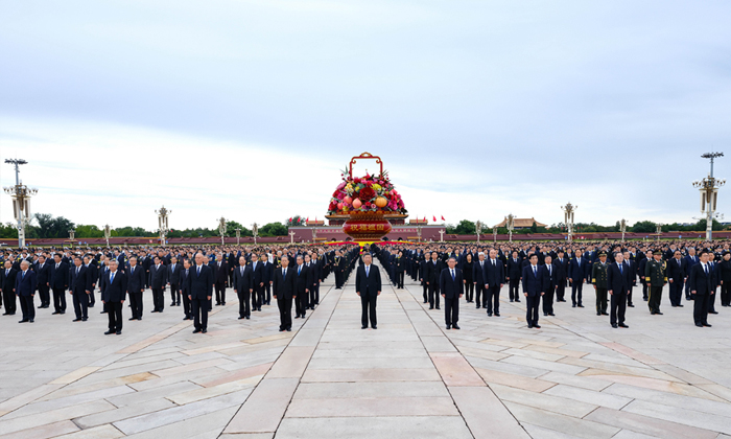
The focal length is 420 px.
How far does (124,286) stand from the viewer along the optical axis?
35.3ft

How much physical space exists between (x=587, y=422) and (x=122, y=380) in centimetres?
687

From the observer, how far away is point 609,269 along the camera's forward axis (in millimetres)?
10766

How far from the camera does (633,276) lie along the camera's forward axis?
14.5m

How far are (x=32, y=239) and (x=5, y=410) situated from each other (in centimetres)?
8554

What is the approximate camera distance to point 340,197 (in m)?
48.2

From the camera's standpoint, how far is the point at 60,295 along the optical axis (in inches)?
551

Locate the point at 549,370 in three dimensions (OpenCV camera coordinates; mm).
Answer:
(3123, 2556, 7148)

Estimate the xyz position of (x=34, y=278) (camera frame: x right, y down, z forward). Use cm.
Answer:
(-976, 174, 1246)

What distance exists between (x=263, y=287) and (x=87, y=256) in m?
5.43

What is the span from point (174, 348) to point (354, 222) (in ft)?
128

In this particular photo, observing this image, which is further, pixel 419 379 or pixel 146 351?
pixel 146 351

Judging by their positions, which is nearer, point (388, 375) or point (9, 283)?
point (388, 375)

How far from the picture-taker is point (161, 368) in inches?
296

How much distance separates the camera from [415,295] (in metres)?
17.8

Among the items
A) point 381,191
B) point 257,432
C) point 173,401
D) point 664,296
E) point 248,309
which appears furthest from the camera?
point 381,191

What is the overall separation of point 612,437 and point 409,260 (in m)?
20.0

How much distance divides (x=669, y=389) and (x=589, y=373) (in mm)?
1080

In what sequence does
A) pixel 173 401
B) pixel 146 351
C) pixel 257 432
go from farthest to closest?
pixel 146 351 > pixel 173 401 > pixel 257 432

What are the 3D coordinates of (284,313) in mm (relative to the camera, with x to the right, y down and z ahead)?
(-2044, 2360, 10656)

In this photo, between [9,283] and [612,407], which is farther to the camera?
[9,283]

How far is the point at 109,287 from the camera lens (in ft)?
34.4

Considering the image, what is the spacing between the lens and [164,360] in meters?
8.08
